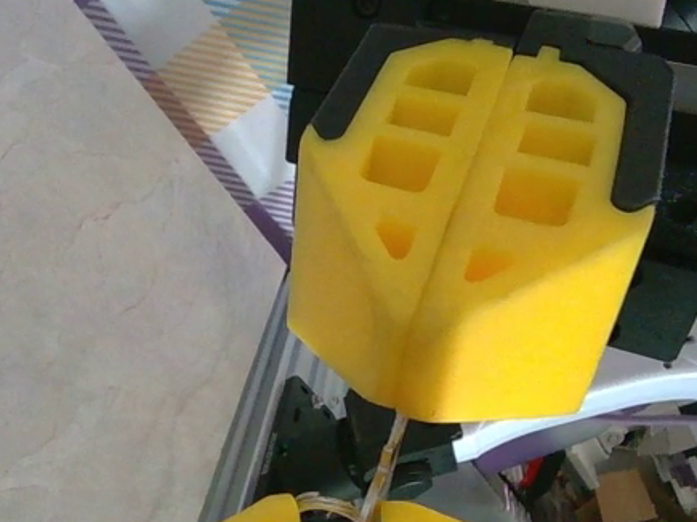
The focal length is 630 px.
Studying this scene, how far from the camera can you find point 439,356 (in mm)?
74

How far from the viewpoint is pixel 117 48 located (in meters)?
0.67

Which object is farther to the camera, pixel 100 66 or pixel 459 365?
pixel 100 66

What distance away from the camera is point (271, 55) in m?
0.66

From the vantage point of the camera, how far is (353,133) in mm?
94

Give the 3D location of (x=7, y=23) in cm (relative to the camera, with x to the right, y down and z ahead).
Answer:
(-25.9, -18.0, 48.1)

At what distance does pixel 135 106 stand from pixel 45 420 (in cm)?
33.2

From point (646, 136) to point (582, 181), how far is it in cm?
1.5

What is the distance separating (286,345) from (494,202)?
536 mm

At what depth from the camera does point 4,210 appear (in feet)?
1.28

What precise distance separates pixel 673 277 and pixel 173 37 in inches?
24.53

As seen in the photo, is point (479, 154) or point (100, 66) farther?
point (100, 66)

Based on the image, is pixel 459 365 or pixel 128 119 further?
pixel 128 119

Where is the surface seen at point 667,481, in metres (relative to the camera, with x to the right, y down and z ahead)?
(1.640, 1.133, 3.169)

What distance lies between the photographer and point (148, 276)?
0.48 m

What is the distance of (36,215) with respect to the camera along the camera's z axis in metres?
0.41

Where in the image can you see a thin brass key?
[388,463]

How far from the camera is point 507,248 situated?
0.08m
